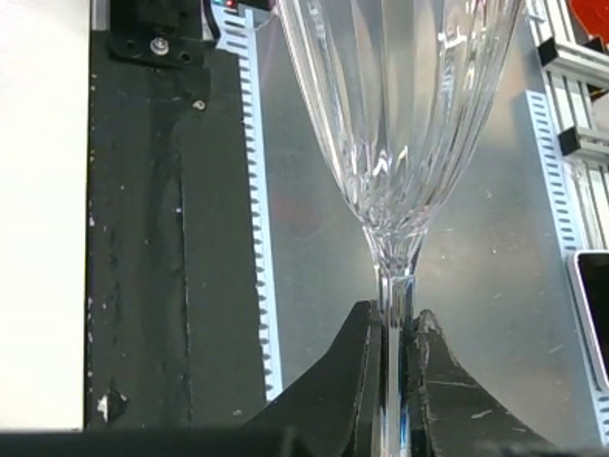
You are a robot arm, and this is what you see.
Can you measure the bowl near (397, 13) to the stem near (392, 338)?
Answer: Close to 2.5 in.
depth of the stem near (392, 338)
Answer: It's about 4.7 in away.
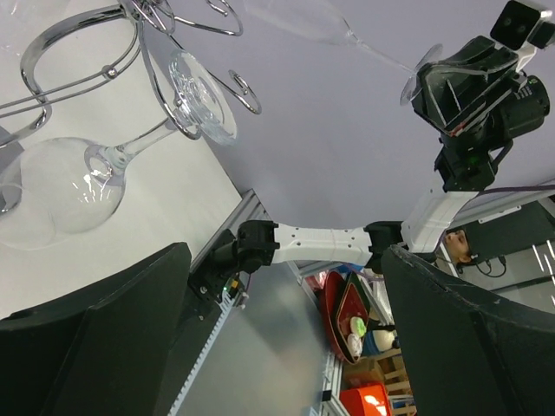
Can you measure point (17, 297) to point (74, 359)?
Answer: Close to 16.3 in.
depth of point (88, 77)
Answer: It's about 22.5 in away.
